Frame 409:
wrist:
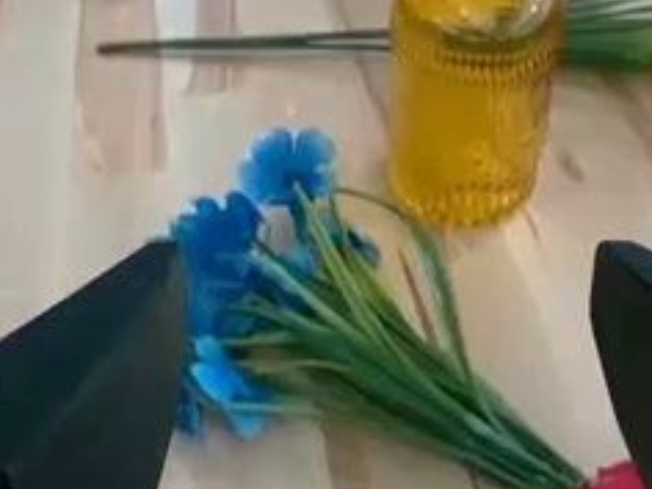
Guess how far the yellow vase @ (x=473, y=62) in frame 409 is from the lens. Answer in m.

0.311

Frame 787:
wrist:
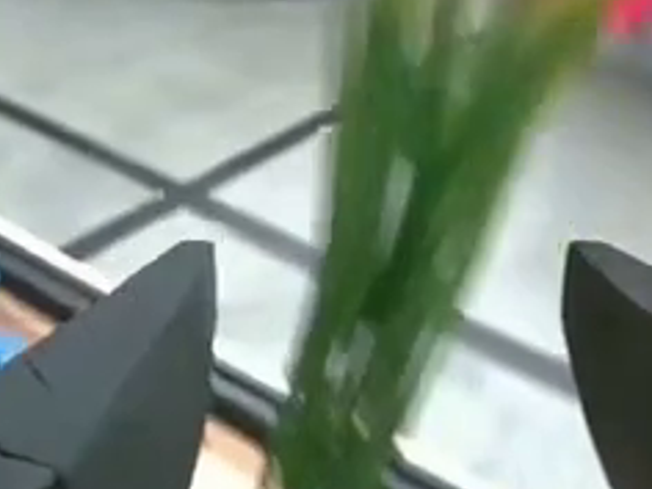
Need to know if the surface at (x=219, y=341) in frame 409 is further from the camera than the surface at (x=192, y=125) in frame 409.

no

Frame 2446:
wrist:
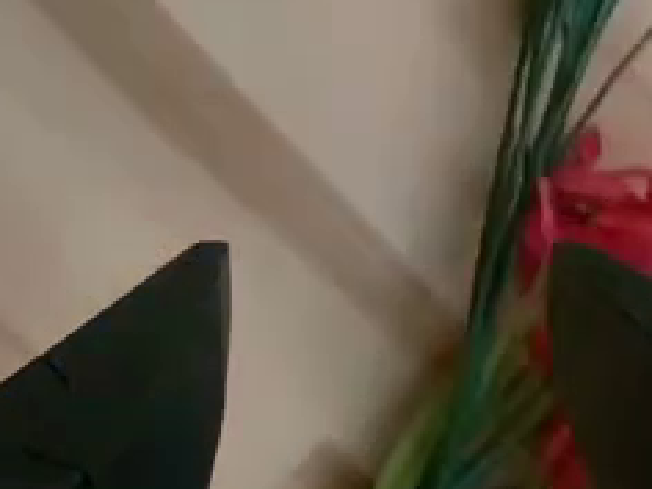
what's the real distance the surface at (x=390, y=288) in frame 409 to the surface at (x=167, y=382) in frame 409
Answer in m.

0.253

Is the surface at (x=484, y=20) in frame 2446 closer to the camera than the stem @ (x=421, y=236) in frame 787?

no

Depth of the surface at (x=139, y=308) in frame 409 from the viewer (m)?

0.085

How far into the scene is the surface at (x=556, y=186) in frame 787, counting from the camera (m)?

2.381

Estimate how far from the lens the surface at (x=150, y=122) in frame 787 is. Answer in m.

2.409

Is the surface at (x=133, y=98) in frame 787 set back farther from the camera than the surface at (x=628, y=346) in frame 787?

yes

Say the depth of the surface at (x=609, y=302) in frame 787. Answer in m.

0.095

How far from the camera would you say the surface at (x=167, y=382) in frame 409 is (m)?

0.096

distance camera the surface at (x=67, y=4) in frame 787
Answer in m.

3.090

